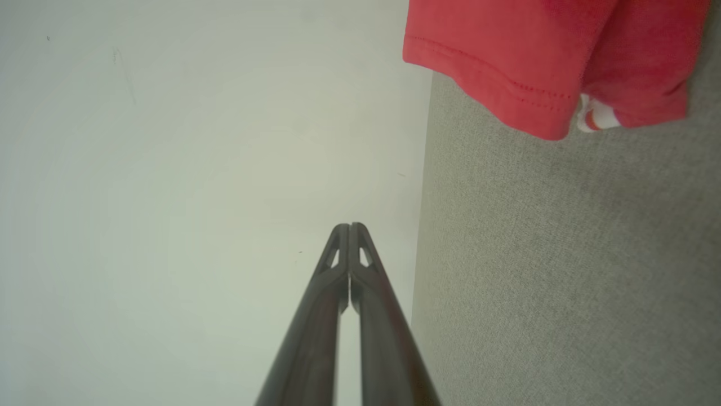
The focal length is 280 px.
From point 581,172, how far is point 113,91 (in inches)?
28.29

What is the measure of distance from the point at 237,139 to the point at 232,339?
0.526 meters

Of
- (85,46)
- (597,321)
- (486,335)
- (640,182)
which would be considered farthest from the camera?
(85,46)

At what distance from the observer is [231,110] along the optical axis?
1.720 ft

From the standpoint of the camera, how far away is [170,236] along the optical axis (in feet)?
2.037

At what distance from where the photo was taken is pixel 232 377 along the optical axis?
804 mm

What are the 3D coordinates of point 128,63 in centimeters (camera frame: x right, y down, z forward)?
(-42.2, -28.9, 48.2)

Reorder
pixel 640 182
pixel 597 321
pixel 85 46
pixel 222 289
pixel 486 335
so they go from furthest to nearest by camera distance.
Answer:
pixel 222 289 → pixel 85 46 → pixel 486 335 → pixel 597 321 → pixel 640 182

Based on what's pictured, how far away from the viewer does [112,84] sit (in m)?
0.495

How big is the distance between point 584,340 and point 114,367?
3.563 feet

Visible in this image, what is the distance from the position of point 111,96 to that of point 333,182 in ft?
1.468

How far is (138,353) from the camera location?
770 mm

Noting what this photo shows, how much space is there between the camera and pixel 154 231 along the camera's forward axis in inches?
24.39

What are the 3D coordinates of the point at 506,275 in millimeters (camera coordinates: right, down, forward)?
(122, 44, 229)

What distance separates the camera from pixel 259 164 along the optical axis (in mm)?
565

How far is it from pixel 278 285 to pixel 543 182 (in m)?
0.609

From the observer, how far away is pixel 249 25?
0.470 meters

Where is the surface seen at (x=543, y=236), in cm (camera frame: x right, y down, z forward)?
(12.5, 0.9, 18.6)

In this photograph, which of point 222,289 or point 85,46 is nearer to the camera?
point 85,46

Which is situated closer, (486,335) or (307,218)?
(486,335)

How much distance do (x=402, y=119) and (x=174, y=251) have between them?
590 millimetres

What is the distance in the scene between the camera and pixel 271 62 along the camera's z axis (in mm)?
493
